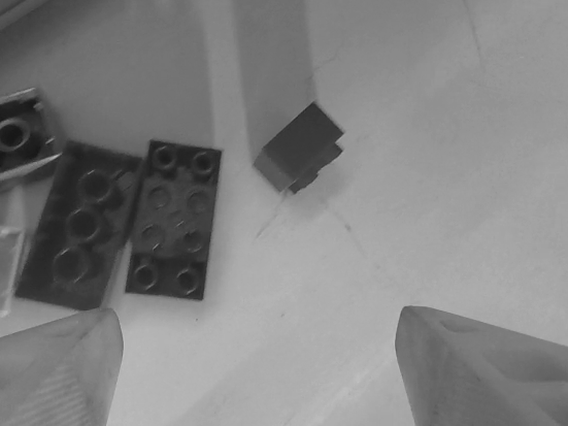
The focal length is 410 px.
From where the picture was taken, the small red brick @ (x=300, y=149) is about 16.7cm away.
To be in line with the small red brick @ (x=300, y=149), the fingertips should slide 1.8cm to the right.
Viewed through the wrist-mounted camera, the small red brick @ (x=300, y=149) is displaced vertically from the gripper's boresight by 1.0cm up.
